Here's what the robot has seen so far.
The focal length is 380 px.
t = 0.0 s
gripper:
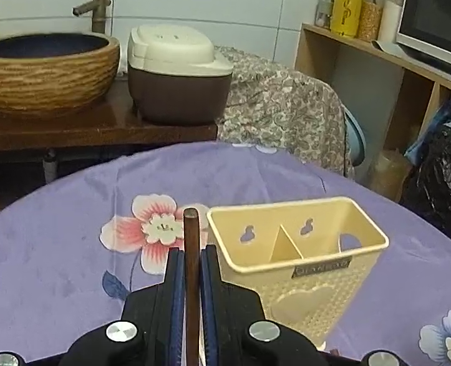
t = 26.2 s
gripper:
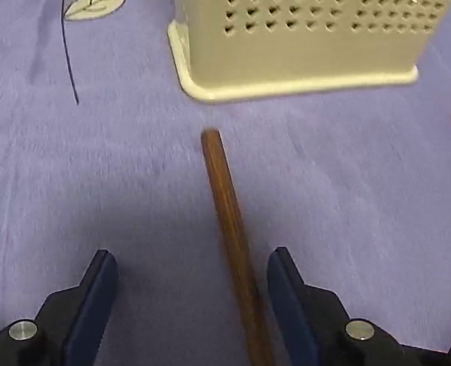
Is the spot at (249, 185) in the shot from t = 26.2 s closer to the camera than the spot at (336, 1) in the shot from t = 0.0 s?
yes

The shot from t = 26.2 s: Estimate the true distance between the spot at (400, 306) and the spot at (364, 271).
20 mm

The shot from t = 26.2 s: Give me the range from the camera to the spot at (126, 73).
169 mm

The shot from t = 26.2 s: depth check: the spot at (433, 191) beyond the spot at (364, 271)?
yes

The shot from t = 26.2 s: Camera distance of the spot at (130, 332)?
113 mm

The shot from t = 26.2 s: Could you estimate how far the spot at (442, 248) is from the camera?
140 mm

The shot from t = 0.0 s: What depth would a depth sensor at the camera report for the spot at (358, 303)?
432 mm

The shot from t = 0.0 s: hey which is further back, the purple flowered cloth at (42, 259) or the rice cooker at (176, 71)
the rice cooker

